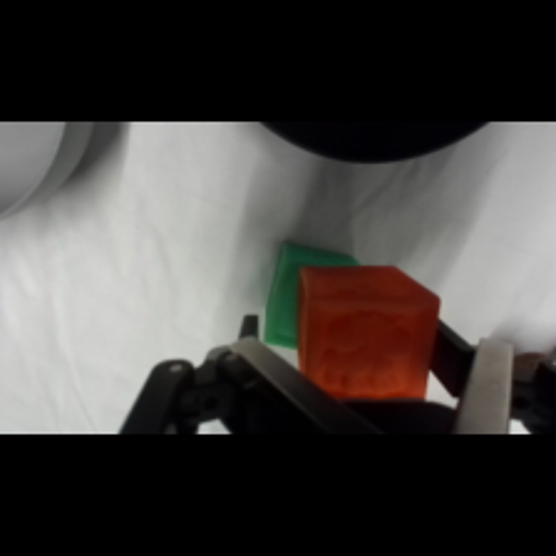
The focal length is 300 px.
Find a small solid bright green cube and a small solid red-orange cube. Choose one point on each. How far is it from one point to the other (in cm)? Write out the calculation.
Small solid bright green cube: at (281, 306), depth ≈ 18.4 cm
Small solid red-orange cube: at (368, 333), depth ≈ 12.1 cm
Difference across the image ≈ 3.5 cm
Depth difference = 18.4 - 12.1 = 6.3 cm
Distance = √(difference across the image² + depth difference²) = √(3.5² + 6.3²) = 7.2 cm
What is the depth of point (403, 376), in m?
0.12
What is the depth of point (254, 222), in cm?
21.2
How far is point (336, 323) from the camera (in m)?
0.12
